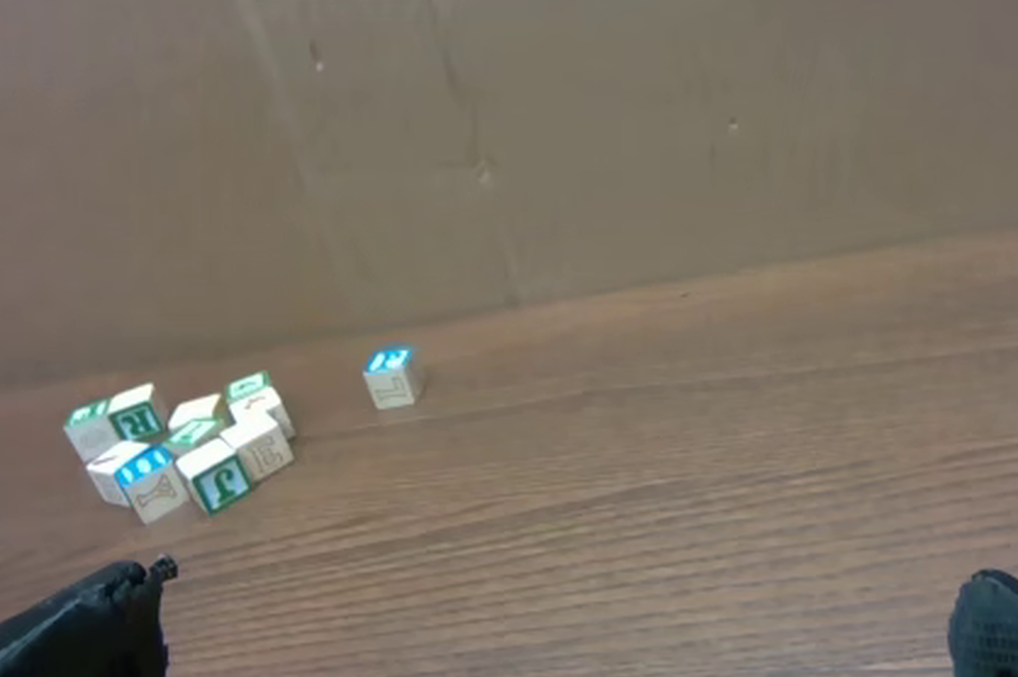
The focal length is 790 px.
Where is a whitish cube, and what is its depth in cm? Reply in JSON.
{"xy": [254, 434], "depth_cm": 49.4}
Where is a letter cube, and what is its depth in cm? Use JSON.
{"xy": [395, 383], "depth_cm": 54.1}
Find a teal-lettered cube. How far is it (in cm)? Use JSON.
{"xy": [135, 410], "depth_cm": 58.2}
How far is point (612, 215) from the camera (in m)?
0.616
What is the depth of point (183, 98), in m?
0.622
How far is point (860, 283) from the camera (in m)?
0.556
